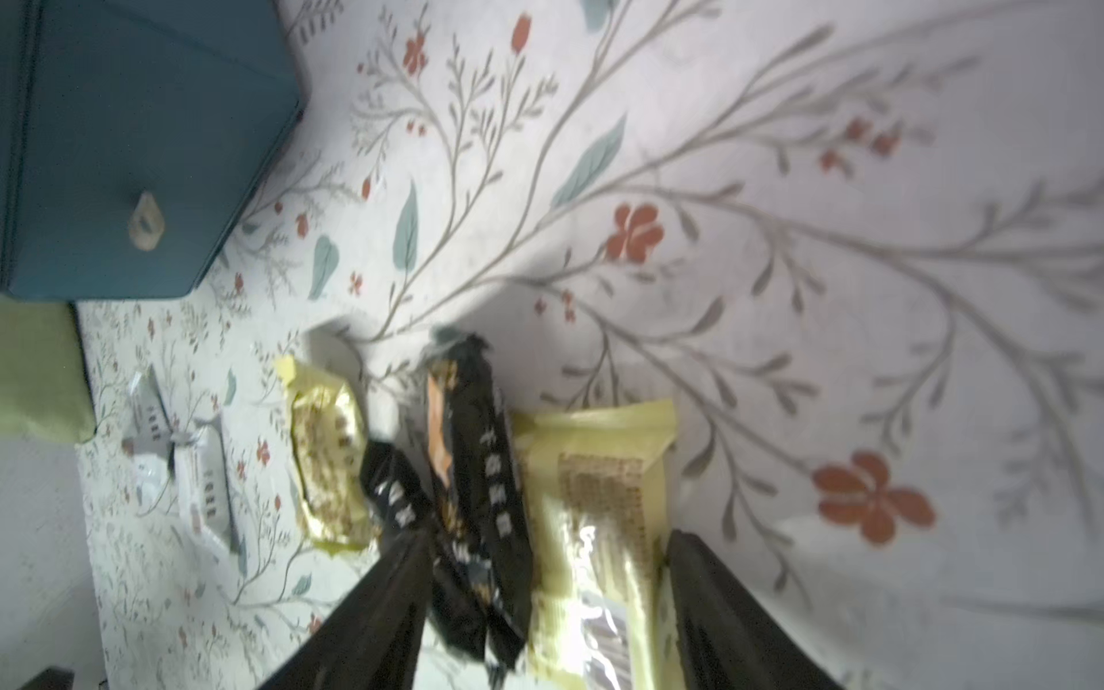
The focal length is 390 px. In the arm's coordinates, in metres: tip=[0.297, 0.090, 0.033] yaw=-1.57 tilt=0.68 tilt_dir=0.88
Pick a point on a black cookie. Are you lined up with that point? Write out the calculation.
Black cookie: at (485, 478)
Going straight down, the gripper lands at: (558, 549)
Gap right in the image ≈ -0.016 m
Gap up in the image ≈ 0.017 m
Image right, in the arm's axes = (cos(yaw), sin(yaw)) = (cos(-1.57), sin(-1.57)) = (0.001, -1.000)
Image up, in the arm's axes = (-sin(yaw), cos(yaw)) = (1.000, 0.001)
Move = gap right × image right + gap up × image up = -0.016 × (0.001, -1.000) + 0.017 × (1.000, 0.001) = (0.017, 0.016) m
Goal = tip + move = (0.297, 0.090) + (0.017, 0.016) = (0.314, 0.106) m
Distance to move = √(0.017² + 0.016²) = 0.023 m
Lined up (within 0.02 m)? 0.023 ≥ 0.02, so no
